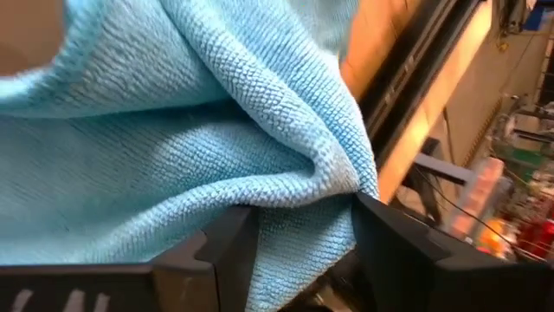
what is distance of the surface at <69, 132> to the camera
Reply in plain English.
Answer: 100 mm from the camera.
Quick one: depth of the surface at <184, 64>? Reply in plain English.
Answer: About 95 mm.
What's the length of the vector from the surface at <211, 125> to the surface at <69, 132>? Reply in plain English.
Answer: Approximately 51 mm.
